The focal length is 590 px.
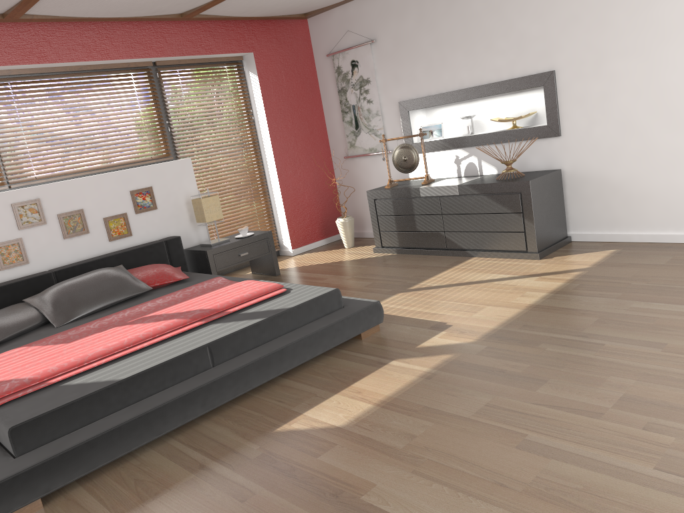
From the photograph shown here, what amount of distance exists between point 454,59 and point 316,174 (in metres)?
2.00

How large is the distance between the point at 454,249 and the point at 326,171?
2.10 meters

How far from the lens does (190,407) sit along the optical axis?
2.70 metres

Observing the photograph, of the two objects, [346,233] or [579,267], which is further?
[346,233]

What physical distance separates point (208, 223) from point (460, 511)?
444cm

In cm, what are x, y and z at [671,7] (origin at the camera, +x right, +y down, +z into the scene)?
(219, -166, 394)

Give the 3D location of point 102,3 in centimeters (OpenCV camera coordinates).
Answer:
(-164, -174, 407)

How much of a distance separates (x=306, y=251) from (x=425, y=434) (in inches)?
166

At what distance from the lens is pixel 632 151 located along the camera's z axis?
4.36 metres

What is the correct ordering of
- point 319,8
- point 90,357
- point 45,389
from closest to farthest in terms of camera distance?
point 45,389, point 90,357, point 319,8

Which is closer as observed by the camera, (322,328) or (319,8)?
(322,328)

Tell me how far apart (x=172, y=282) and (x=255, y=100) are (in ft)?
8.13

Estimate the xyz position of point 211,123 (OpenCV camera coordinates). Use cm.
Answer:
(-129, -132, 587)

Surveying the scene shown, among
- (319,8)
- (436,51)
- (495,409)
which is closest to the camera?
(495,409)

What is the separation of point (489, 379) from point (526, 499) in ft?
2.86

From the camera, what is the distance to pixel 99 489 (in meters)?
2.36

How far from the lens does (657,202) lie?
433 centimetres

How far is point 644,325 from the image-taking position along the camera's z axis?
9.80ft

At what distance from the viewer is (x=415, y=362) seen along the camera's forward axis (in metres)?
3.04

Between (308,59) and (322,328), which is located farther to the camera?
(308,59)

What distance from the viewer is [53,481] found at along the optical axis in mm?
2303

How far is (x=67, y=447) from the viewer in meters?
2.36

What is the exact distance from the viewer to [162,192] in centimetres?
518
